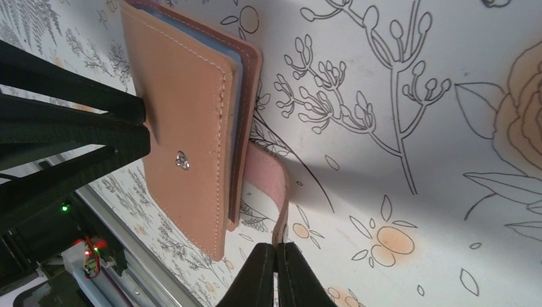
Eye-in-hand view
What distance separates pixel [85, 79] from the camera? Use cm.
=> 12.9
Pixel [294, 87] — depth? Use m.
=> 0.099
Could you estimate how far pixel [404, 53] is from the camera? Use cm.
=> 7.3
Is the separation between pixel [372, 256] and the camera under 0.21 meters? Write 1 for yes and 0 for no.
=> 1
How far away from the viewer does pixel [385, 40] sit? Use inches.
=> 3.0
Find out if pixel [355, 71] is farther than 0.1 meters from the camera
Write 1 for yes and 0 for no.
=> 0
